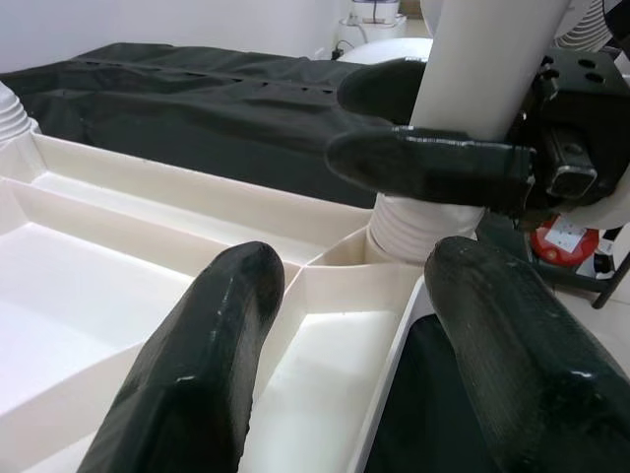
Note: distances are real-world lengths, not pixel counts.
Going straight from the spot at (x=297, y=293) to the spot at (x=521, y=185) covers 4.4 inches.
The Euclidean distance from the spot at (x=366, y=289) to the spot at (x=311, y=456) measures 3.2 inches.
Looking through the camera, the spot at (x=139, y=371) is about 2.4 inches away.
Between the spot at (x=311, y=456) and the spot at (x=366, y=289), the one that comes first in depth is the spot at (x=311, y=456).
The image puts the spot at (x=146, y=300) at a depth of 8.7 inches.
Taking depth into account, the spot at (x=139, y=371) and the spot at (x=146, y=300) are 6.9 inches apart.
